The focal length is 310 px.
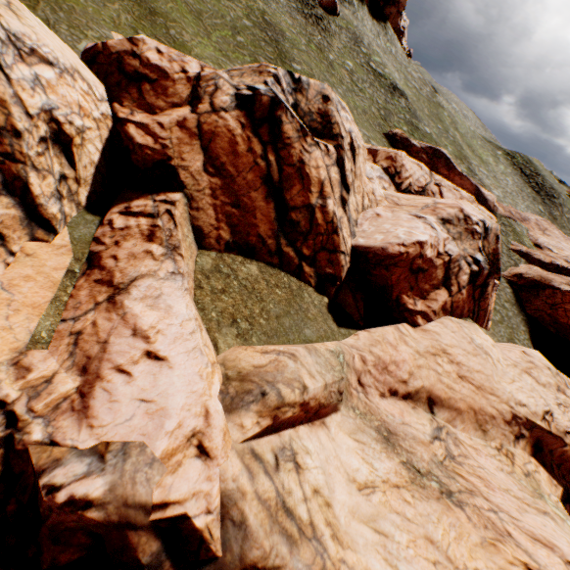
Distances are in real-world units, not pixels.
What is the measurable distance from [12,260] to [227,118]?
11.1 meters

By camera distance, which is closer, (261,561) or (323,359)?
(261,561)

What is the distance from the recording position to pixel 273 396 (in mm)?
10962

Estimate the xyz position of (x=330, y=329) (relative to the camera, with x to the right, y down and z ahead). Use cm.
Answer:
(253, 247, 1710)

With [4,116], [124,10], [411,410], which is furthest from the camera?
[124,10]

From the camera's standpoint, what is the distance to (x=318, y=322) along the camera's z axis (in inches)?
666

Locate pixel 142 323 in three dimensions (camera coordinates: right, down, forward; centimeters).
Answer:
(-513, 142, 1150)

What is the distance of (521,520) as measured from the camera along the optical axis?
10990 mm

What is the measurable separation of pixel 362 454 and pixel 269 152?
588 inches

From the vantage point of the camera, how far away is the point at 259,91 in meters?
16.7

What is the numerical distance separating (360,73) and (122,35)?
33572mm

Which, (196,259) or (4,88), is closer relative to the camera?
(4,88)

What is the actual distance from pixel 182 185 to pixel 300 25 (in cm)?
4031

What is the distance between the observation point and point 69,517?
732cm

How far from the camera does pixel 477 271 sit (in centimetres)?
2120

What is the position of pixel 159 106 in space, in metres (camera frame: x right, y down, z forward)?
(-6.14, -8.76, 15.75)

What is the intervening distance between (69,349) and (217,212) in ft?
29.0

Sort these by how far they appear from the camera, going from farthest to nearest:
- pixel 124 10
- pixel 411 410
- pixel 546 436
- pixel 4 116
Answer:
pixel 124 10, pixel 546 436, pixel 411 410, pixel 4 116

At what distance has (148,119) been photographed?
15.2m

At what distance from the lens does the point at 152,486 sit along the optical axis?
26.3 ft

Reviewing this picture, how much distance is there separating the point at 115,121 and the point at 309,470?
17.2 metres

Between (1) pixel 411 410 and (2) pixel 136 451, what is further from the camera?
(1) pixel 411 410

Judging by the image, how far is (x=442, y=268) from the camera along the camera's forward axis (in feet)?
66.3
